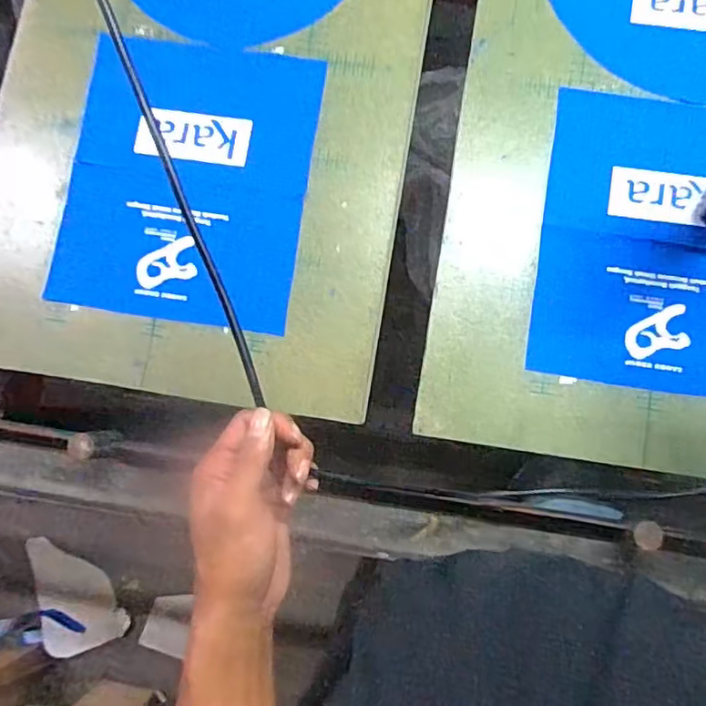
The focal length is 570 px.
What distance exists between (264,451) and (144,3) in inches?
22.10

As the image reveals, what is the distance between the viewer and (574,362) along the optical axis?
0.539m

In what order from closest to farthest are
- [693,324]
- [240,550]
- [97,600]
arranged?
[240,550] < [693,324] < [97,600]

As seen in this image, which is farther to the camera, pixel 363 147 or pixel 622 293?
pixel 363 147

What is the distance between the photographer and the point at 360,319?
0.582 meters

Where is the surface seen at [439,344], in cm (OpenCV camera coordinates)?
(9.0, -0.8, 56.1)

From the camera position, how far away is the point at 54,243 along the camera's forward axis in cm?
65.2

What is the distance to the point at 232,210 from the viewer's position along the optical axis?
0.612 meters

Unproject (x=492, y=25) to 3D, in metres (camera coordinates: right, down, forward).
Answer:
(0.150, -0.347, 0.581)

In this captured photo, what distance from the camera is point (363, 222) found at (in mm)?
593

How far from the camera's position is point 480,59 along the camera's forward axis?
0.579m

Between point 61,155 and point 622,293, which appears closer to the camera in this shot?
point 622,293

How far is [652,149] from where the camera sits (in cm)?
54.6

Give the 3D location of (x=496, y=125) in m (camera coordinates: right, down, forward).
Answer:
(0.153, -0.239, 0.576)

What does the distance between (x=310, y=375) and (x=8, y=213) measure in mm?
366

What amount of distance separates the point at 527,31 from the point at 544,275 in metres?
0.264

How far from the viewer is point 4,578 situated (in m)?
1.460

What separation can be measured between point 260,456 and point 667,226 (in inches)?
17.84

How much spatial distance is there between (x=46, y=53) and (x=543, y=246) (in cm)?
57.8

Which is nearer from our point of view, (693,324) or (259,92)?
(693,324)

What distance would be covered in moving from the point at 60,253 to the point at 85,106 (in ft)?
0.544

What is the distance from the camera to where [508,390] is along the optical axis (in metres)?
0.545

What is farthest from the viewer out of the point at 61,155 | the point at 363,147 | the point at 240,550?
the point at 61,155
